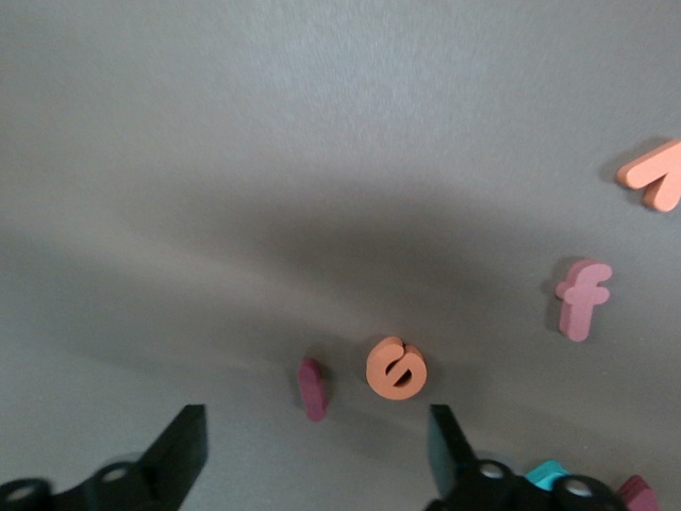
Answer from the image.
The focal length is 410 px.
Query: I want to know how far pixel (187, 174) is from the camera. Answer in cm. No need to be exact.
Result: 16 cm
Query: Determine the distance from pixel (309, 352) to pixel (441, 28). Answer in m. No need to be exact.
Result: 0.14 m
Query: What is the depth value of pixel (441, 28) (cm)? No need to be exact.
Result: 14 cm
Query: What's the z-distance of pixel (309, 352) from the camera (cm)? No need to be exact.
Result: 18 cm
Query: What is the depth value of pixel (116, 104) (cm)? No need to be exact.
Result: 16 cm
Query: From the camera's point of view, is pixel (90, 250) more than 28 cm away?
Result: Nope
